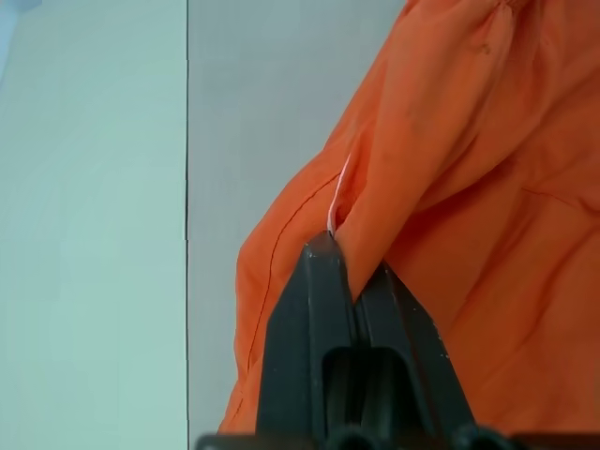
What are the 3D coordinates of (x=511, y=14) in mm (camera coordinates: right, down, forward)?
(57, -56, 99)

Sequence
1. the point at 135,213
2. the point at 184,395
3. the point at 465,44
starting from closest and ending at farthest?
the point at 465,44, the point at 184,395, the point at 135,213

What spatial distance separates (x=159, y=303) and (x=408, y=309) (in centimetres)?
28.4

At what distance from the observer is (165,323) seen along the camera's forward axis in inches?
11.82

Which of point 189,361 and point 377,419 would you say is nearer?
point 377,419

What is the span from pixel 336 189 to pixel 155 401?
261 mm

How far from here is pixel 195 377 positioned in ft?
0.879

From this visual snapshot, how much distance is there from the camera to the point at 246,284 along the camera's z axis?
122mm

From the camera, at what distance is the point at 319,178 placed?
0.374 feet

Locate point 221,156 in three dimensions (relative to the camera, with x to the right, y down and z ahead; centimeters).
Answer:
(-7.0, -6.0, 33.5)

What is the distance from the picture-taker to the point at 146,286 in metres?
0.327

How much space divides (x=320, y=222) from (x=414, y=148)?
32mm

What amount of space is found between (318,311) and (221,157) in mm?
288

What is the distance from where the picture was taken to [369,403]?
0.209 feet

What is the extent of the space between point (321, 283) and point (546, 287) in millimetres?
111

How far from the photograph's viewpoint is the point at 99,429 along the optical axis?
299mm

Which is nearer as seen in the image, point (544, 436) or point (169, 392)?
point (544, 436)

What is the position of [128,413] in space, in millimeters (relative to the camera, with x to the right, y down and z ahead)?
(-134, 151, 288)

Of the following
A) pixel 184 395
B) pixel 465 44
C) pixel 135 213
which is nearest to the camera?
pixel 465 44

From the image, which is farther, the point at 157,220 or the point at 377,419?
the point at 157,220

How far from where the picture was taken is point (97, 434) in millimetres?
297

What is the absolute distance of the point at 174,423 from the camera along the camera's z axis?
26.4cm
